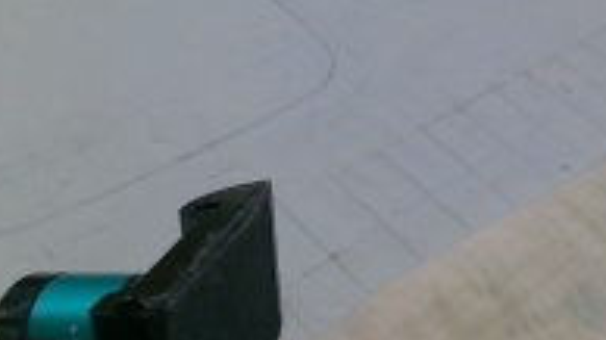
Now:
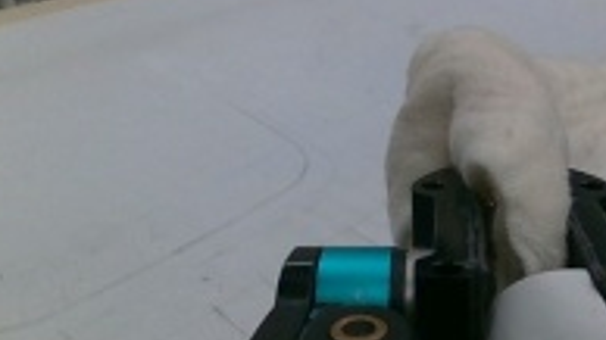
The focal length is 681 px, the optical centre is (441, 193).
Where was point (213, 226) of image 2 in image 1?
[223, 132]
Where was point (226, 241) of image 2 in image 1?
[237, 153]
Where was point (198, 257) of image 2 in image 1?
[204, 169]
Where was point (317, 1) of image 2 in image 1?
out of view
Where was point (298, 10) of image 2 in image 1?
out of view
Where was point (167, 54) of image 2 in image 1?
out of view
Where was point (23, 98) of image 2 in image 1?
out of view
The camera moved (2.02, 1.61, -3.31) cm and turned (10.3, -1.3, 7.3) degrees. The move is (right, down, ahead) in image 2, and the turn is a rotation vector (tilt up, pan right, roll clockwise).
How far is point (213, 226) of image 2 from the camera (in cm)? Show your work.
Match in image 1: (223, 132)
Lens distortion: small
Corrected for the turn = (223, 132) rotated by (-10.3, 1.3, -7.3) degrees = (241, 282)
Parallax in y = 282 - 226 = 56 px
Pixels from centre = 282 - 193 = 89 px
Depth = (focal length * move down - pixels from centre * move ahead) / parallax = (681 * 1.61 - 89 * (-3.31)) / 56 = (1096.41 - (-294.59)) / 56 = 1391 / 56 = 24.8 cm
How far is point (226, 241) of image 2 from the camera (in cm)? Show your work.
Match in image 1: (237, 153)
Lens distortion: small
Corrected for the turn = (237, 153) rotated by (-10.3, 1.3, -7.3) degrees = (256, 301)
Parallax in y = 301 - 241 = 60 px
Pixels from centre = 301 - 193 = 108 px
Depth = (focal length * move down - pixels from centre * move ahead) / parallax = (681 * 1.61 - 108 * (-3.31)) / 60 = (1096.41 - (-357.48)) / 60 = 1453.89 / 60 = 24.2 cm
